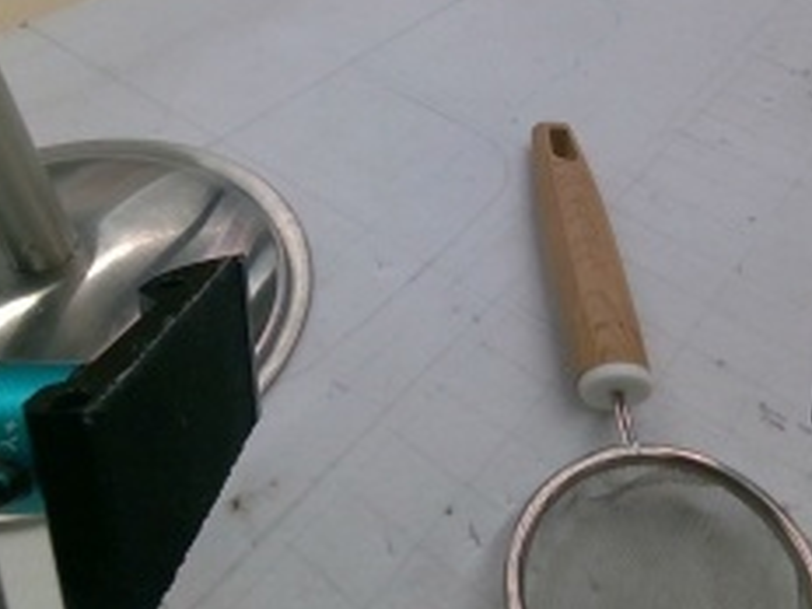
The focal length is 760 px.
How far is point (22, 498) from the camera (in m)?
0.072
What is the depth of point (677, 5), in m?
0.382
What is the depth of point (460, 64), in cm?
33.2
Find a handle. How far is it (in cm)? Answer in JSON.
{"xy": [582, 260], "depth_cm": 22.7}
